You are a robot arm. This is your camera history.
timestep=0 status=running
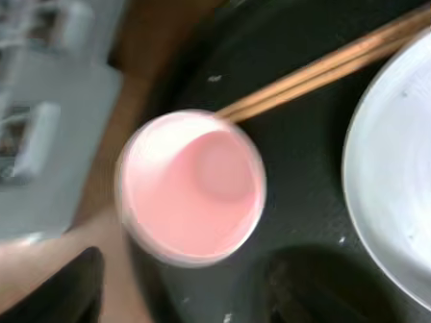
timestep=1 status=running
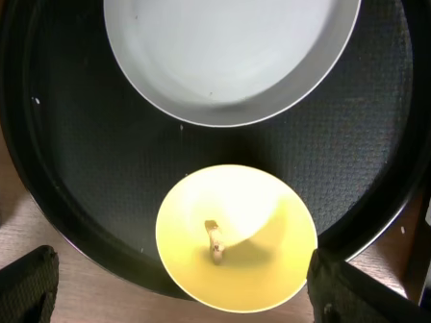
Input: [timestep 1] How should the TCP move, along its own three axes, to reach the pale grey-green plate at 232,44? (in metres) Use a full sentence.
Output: Expressed in the hand's own frame, the displacement to the pale grey-green plate at 232,44 is 0.040 m to the right, 0.044 m up and 0.190 m forward.
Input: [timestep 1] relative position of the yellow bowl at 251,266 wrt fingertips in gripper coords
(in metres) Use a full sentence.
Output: The arm brings its fingertips to the yellow bowl at 251,266 by translating the gripper 0.060 m to the right, 0.134 m down and 0.132 m forward.
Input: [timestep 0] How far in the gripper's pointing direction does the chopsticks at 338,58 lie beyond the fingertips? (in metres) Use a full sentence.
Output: For the fingertips to be even with the chopsticks at 338,58, the arm must advance 0.142 m.
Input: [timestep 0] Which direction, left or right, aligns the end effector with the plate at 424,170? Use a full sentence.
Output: To grasp the plate at 424,170, the jaws have to slide right.
